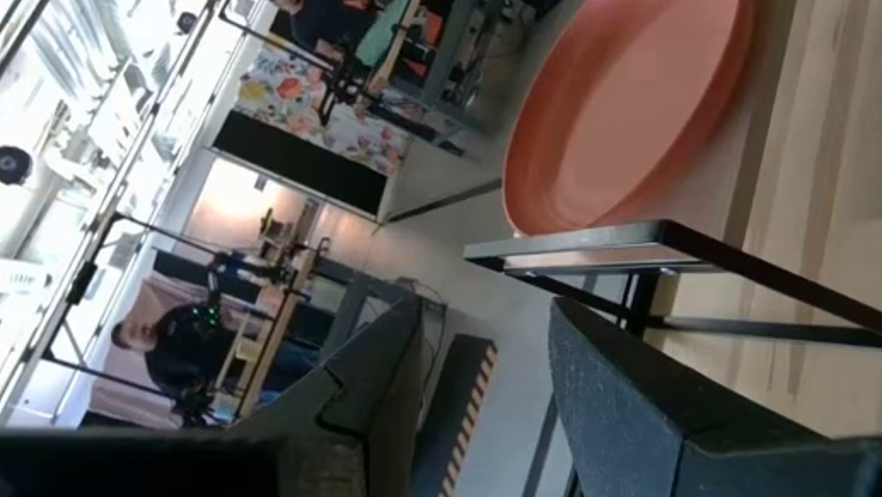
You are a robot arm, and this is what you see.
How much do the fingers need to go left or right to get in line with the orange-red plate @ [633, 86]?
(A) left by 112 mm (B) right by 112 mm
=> B
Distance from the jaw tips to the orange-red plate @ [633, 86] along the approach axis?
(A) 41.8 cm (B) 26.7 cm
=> B
